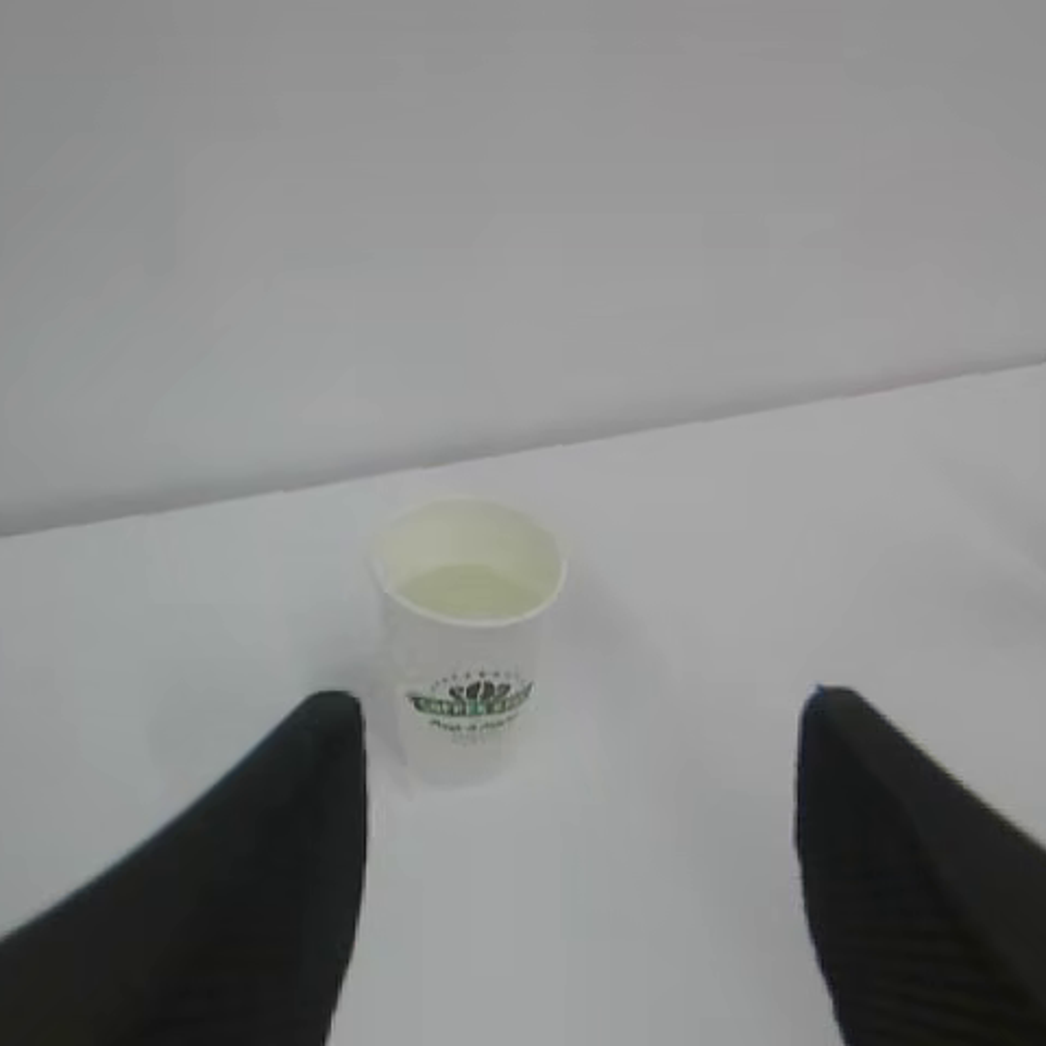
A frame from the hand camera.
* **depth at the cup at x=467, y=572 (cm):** 48.1
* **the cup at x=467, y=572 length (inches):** 5.1
